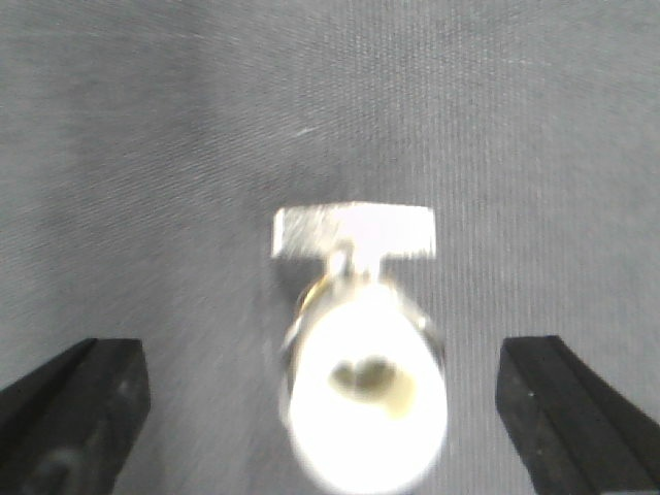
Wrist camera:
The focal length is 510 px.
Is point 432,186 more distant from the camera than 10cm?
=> Yes
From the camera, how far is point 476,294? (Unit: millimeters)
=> Somewhere near 193mm.
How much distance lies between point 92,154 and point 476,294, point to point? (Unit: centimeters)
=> About 15cm, straight-line.
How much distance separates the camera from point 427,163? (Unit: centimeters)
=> Approximately 19cm.
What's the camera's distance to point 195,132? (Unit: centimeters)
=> Somewhere near 19cm.
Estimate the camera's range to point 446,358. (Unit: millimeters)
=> I'd say 194mm.
